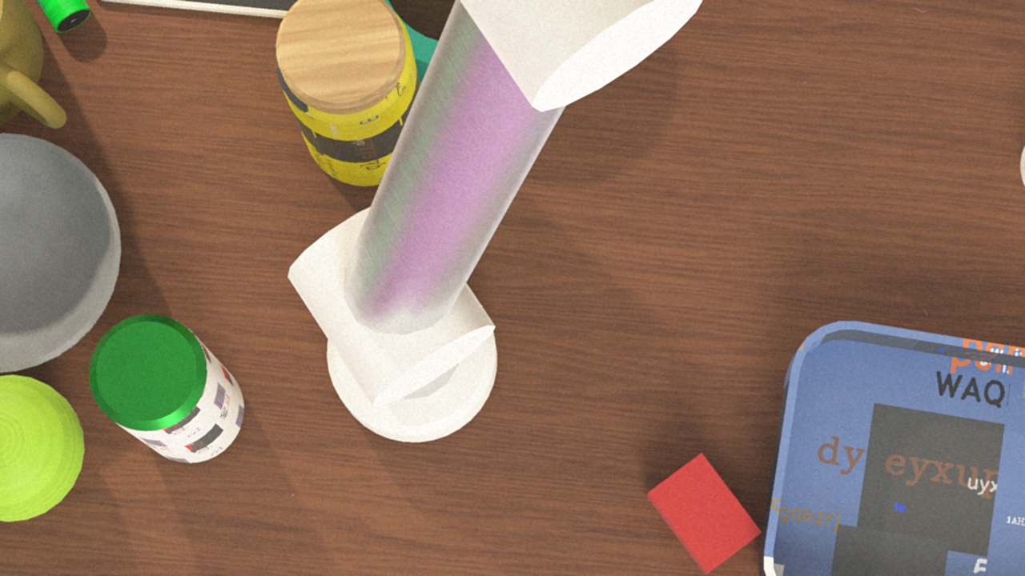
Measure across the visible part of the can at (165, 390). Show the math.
Actual size: about 5.1 cm
Edges: (126, 429), (207, 349)
Apparent size = sqrt((207 - 126)^2 + (429 - 349)^2) = 114 px
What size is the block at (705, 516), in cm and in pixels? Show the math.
Actual size: about 4.7 cm
Edges: (674, 474), (733, 553)
Apparent size = sqrt((733 - 674)^2 + (553 - 474)^2) = 99 px
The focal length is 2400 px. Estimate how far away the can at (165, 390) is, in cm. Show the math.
Depth = focal length * actual size / apparent size = 2400 * 5.1 / 114 = 107.4 cm
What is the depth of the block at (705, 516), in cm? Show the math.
Depth = focal length * actual size / apparent size = 2400 * 4.7 / 99 = 113.9 cm
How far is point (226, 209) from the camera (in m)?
1.219
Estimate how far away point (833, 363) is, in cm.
119.5
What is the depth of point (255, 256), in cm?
121.4
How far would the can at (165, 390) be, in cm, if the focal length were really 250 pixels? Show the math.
Depth = focal length * actual size / apparent size = 250 * 5.1 / 114 = 11.2 cm
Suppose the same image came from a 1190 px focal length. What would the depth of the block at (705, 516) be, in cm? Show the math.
Depth = focal length * actual size / apparent size = 1190 * 4.7 / 99 = 56.5 cm
